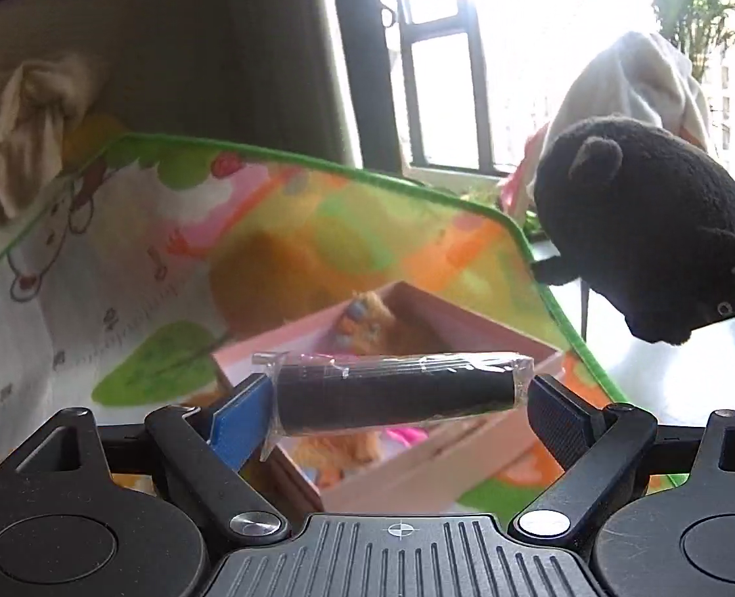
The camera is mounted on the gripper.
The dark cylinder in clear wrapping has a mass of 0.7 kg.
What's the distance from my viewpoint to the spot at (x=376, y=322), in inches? From where the picture was taken, the spot at (x=376, y=322) is about 17.4 inches away.
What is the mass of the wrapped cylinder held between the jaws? 0.7 kg
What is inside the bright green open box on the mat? The open box is pink, not green, and it holds fuzzy orange-tan and bright pink items.
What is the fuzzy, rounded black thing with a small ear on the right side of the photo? a stuffed toy animal
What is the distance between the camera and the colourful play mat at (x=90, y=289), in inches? The distance between the lens and the colourful play mat at (x=90, y=289) is 23.8 inches.
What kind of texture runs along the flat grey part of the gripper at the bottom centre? parallel raised ridges
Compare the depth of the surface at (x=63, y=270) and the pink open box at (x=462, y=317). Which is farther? Of the surface at (x=63, y=270) and the pink open box at (x=462, y=317), the more distant from the viewpoint is the surface at (x=63, y=270).
